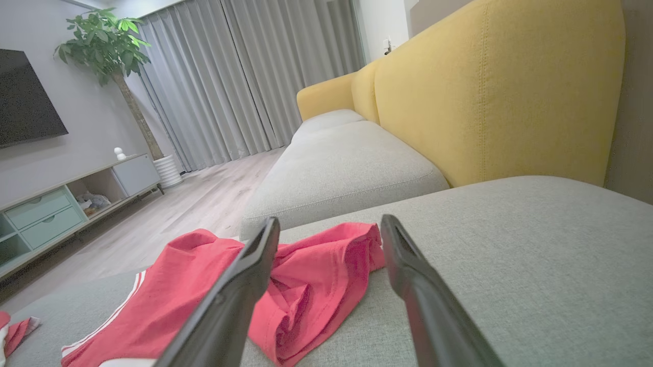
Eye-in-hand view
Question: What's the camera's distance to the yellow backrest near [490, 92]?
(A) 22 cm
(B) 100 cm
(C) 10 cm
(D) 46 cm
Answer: D

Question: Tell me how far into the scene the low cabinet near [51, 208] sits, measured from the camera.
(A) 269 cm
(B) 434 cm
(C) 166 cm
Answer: C

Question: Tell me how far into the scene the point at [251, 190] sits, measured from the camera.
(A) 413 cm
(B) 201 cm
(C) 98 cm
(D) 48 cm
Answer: B

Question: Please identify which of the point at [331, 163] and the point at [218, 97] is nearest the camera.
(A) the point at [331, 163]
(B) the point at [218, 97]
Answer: A

